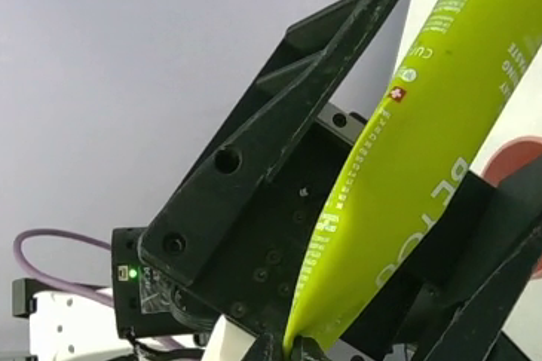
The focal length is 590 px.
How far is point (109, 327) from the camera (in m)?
0.43
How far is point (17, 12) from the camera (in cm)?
63.2
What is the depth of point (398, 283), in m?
0.23
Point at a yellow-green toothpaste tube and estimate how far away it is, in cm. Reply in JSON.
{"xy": [456, 77], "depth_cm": 14.7}
